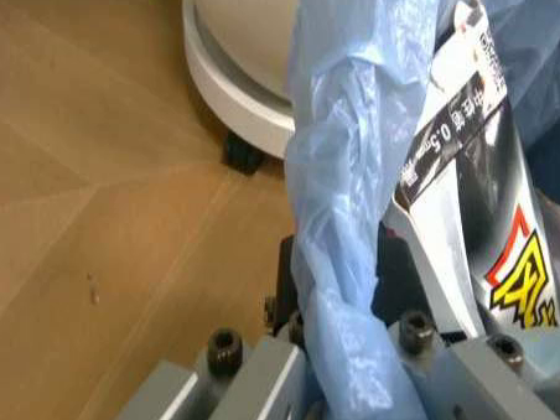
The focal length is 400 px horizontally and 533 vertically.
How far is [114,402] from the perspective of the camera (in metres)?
0.462

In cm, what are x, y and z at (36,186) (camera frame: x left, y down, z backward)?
(33.0, -2.4, -57.4)

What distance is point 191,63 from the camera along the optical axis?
0.577 m

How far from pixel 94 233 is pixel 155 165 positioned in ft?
0.358

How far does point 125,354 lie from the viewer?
484 millimetres

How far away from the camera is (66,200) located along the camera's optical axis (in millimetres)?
568

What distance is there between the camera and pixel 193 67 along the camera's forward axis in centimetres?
57.0

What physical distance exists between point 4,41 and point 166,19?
25.4 centimetres

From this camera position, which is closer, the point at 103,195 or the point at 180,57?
the point at 103,195

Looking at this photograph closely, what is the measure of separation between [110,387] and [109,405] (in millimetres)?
15

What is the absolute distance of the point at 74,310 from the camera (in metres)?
0.503

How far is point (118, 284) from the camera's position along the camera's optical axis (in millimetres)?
521

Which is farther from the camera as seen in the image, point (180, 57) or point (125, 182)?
point (180, 57)

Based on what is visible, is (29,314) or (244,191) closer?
(29,314)

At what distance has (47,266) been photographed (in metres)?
0.525

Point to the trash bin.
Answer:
(357,211)

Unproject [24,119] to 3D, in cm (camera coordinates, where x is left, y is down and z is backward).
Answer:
(37.3, -9.9, -62.0)

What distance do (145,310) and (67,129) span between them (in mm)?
257
